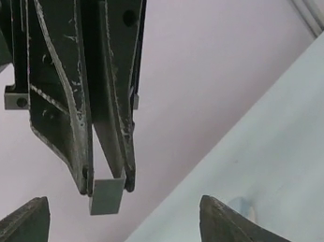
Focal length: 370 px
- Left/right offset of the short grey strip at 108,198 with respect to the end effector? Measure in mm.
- Left: 6 mm.
